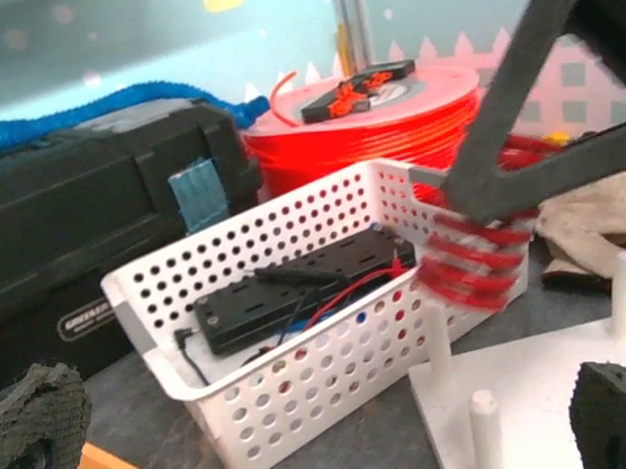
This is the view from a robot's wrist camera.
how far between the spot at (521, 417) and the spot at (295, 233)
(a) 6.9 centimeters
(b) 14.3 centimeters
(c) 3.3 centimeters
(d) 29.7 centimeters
(d) 29.7 centimeters
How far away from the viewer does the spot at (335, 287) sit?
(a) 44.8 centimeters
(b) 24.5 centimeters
(a) 44.8 centimeters
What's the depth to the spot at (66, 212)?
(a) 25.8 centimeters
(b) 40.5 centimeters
(b) 40.5 centimeters
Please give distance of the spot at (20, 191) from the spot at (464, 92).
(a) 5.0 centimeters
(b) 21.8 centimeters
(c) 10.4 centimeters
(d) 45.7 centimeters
(d) 45.7 centimeters
